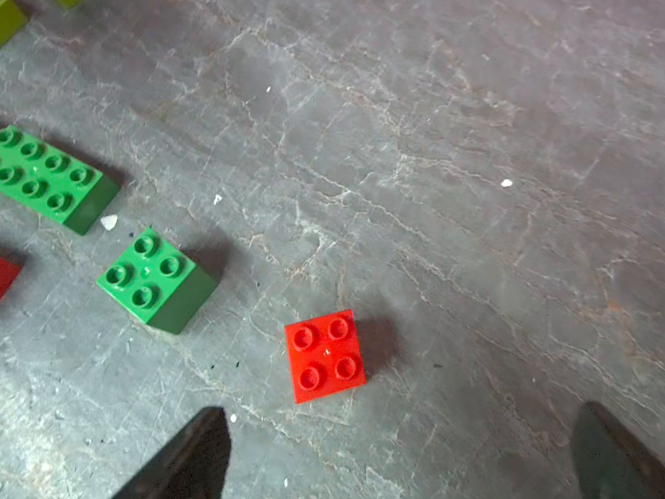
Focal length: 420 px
The TCP must translate sideways to align with the red brick, by 3.2 cm to the left.
The fingertips would come level with the red brick after a forward move of 7.7 cm.
